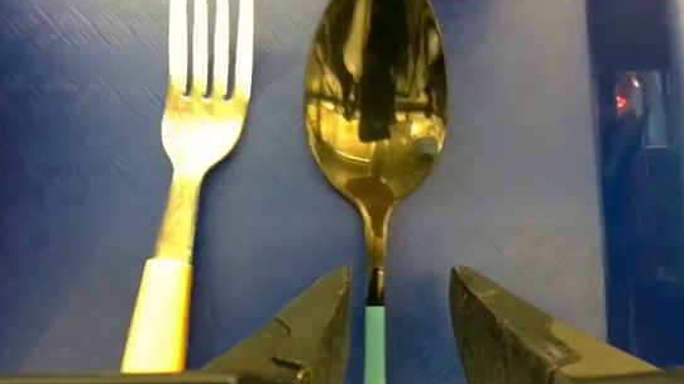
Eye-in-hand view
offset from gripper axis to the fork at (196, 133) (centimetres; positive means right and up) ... -6.4, +3.6
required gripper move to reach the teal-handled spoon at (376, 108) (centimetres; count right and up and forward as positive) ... -0.9, +4.3, +3.1
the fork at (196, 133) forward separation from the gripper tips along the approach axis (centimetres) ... 3.0
